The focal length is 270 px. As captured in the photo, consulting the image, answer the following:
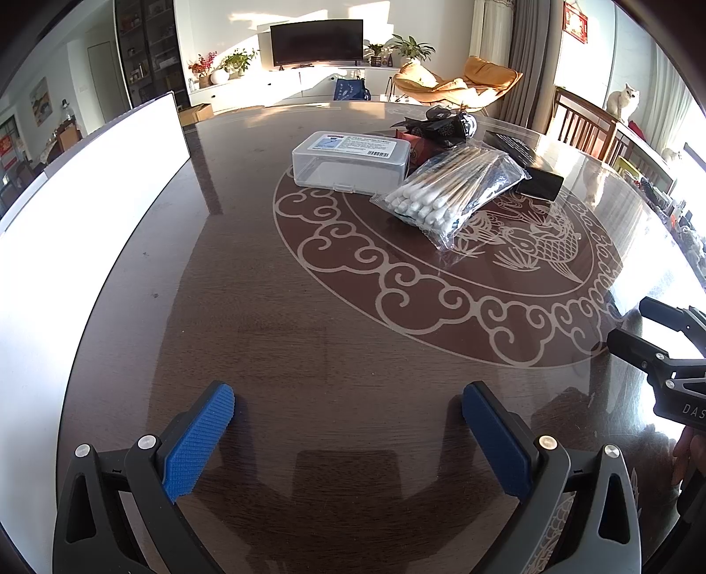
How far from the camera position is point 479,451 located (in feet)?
0.322

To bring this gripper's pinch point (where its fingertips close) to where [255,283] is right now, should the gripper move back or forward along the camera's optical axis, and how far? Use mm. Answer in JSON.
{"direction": "forward", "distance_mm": 22}

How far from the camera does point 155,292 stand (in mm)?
150

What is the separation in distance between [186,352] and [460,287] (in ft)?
0.517

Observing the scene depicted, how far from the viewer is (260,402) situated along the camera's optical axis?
0.114 metres

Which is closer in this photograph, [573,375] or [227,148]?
[573,375]

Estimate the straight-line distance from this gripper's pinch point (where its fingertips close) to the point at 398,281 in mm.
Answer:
61

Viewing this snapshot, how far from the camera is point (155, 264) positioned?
0.165 meters

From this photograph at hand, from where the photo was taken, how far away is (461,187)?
164 millimetres

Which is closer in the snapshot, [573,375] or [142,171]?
[573,375]

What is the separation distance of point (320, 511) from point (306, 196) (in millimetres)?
207

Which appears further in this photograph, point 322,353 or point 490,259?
point 490,259

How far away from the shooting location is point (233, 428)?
0.106m

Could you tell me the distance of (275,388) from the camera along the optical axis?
0.117 m

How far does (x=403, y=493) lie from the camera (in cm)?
9.0

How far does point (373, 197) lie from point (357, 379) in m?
0.133

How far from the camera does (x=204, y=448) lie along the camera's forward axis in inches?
3.13

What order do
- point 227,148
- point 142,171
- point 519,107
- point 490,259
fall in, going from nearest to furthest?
point 490,259
point 142,171
point 227,148
point 519,107

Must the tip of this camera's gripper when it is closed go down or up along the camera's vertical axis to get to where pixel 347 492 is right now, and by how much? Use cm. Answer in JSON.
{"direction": "down", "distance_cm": 4.0}

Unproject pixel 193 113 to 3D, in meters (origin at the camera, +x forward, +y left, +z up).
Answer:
(1.714, 1.382, 1.752)

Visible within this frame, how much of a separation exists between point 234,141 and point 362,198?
0.771ft

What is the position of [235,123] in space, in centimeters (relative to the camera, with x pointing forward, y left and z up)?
(35.8, 18.7, 30.9)

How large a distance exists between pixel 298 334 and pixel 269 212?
0.358 feet

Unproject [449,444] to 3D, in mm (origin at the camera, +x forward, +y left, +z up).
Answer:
(101, -45, -60)

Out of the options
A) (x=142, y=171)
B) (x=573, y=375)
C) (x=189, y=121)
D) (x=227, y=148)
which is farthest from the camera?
(x=189, y=121)

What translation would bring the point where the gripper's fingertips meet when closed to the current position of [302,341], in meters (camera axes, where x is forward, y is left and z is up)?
(0.001, 0.021, 0.018)

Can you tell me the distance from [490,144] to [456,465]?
0.315 meters
